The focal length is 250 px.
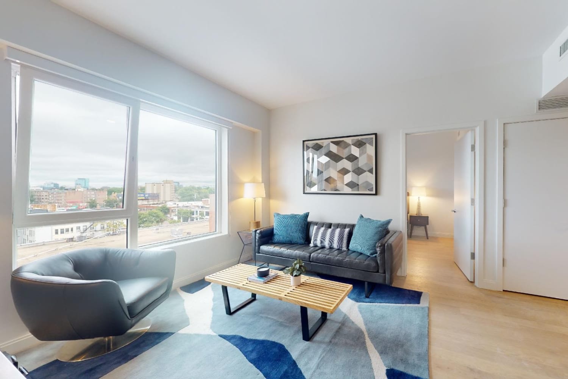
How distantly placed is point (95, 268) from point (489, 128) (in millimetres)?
4579

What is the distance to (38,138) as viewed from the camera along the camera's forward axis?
216cm

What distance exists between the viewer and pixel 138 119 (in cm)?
285

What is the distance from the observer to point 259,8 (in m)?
2.17

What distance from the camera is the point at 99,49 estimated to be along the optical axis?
7.91 ft

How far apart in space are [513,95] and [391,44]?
1.68m

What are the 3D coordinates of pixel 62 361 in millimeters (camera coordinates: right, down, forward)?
(-1622, 1256, 1862)

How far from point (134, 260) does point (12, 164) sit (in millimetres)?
1206

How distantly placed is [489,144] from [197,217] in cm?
397

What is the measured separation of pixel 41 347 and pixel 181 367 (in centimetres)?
125

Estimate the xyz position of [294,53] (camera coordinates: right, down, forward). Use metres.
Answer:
(0.12, -1.53, 2.88)

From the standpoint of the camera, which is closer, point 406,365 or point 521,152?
point 406,365

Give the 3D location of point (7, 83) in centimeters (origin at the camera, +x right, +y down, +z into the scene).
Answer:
(-214, -82, 197)

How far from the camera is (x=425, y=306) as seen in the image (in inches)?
105

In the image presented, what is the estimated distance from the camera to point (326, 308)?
190 centimetres

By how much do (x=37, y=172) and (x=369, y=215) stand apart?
385 centimetres

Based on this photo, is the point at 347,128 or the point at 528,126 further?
the point at 347,128

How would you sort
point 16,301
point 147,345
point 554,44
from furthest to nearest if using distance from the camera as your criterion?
point 554,44 > point 147,345 > point 16,301

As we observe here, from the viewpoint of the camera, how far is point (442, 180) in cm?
644

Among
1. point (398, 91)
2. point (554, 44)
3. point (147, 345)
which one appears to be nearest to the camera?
point (147, 345)

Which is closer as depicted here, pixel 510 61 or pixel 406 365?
pixel 406 365

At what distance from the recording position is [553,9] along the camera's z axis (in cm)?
215

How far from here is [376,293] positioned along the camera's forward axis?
303 cm
